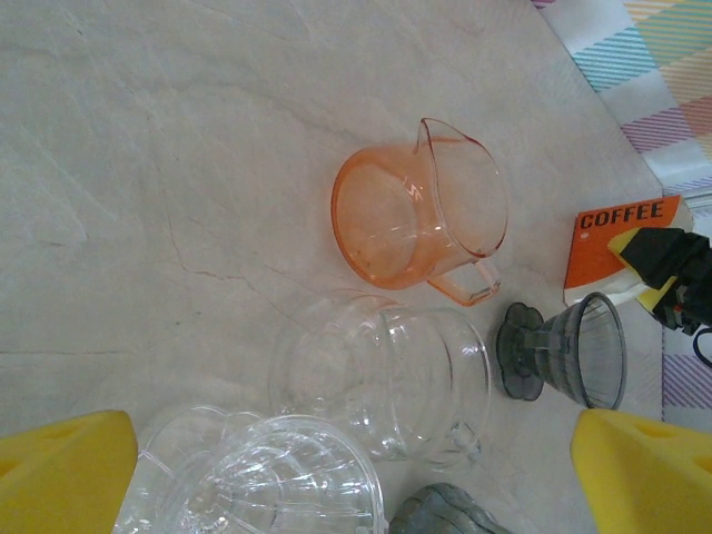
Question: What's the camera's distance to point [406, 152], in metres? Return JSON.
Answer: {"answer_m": 0.36}

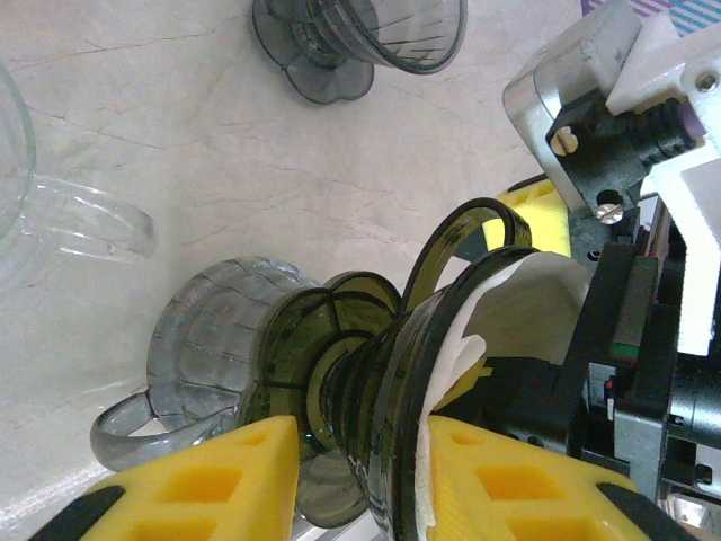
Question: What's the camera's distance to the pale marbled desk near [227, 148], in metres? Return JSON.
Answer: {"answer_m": 0.25}

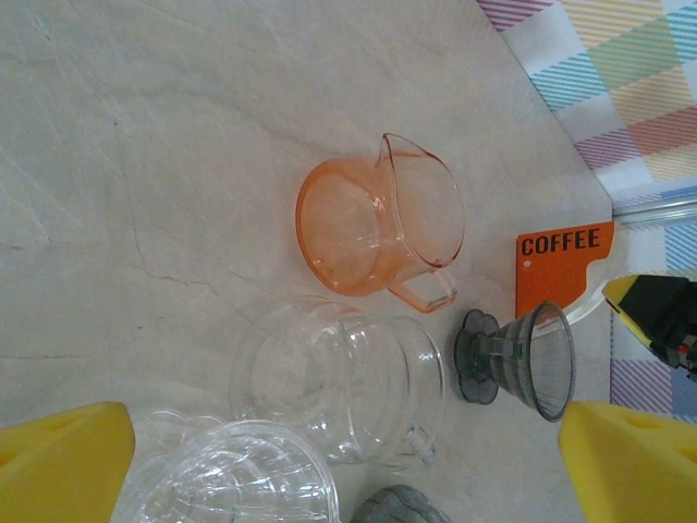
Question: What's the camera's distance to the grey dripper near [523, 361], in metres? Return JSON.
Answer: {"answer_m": 0.35}

